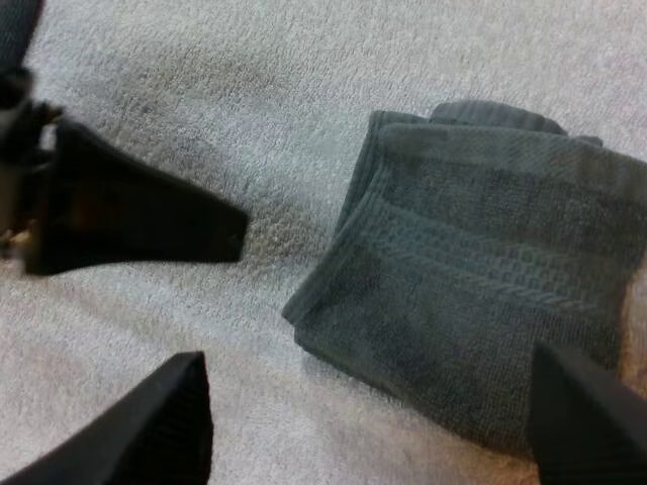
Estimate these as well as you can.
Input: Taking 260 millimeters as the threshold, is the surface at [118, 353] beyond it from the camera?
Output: Yes
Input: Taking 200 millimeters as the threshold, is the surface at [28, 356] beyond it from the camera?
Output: Yes
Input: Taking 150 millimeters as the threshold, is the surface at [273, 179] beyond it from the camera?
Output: Yes
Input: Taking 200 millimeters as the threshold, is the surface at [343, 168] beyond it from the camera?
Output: Yes
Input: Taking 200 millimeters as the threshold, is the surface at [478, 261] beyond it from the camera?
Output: Yes
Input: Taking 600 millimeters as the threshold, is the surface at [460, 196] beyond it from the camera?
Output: No
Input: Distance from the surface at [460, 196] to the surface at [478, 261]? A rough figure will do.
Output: Approx. 35 millimeters
